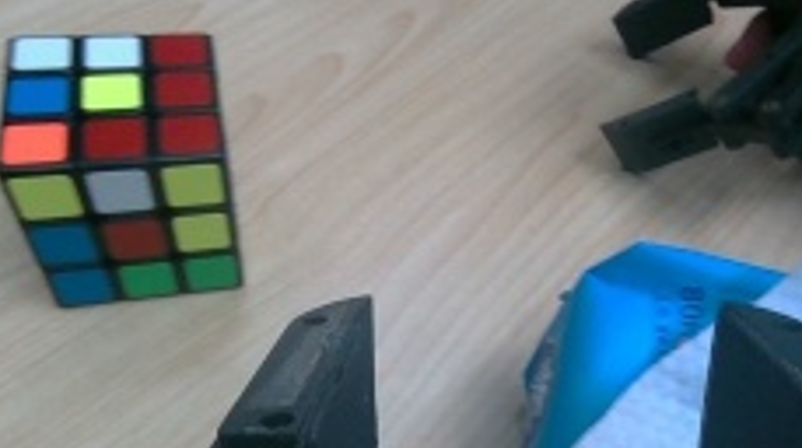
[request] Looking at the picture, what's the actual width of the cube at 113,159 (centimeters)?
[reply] I'd say 5.4 centimeters.
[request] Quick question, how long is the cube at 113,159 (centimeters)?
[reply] Approximately 7.7 centimeters.
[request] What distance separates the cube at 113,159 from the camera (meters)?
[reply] Its depth is about 0.194 meters.
